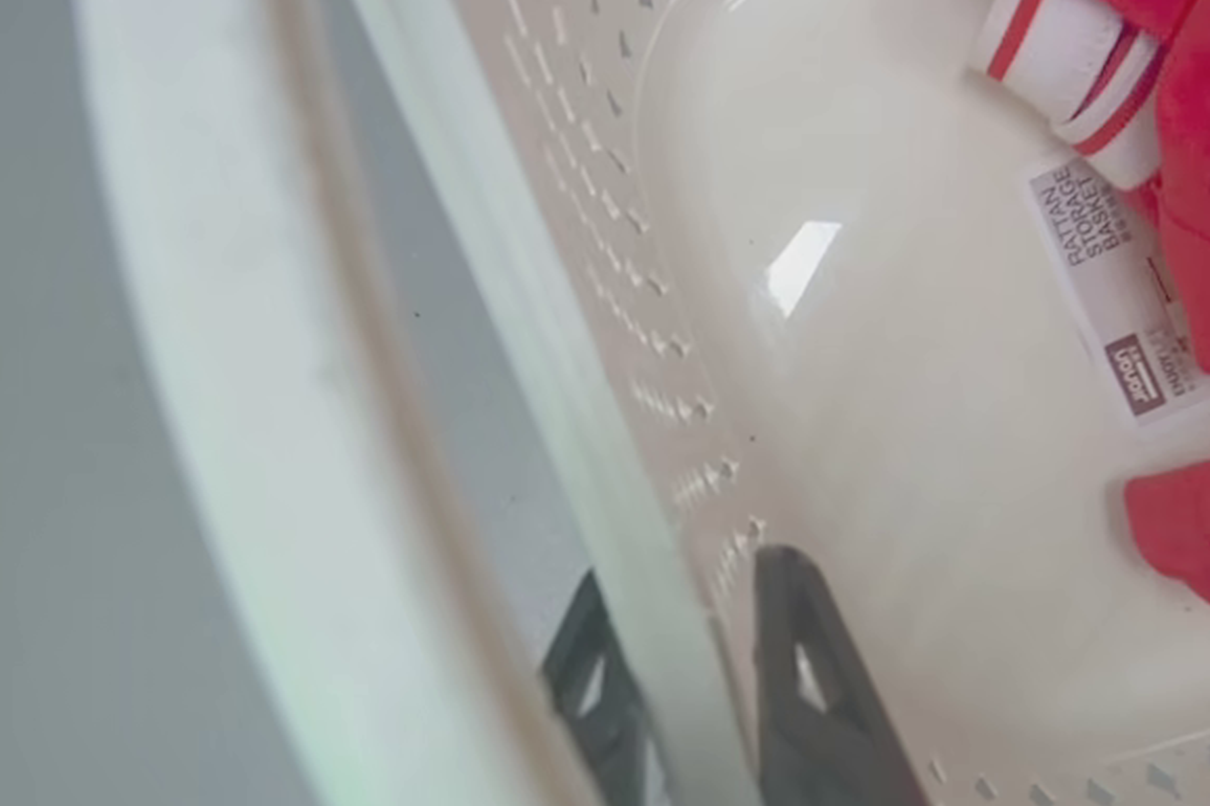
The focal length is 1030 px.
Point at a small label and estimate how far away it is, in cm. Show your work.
Position in the image: (1102, 256)
Edges: (1056, 166), (1179, 411)
Size in pixels = √((1179 − 1056)² + (411 − 166)²) = 274 px
True size ≈ 6.5 cm
Distance = focal length × true size / size in pixels = 1030 × 6.5 / 274 = 24.4 cm
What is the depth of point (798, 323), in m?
0.258
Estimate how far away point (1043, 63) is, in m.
0.226
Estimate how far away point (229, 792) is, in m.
0.456
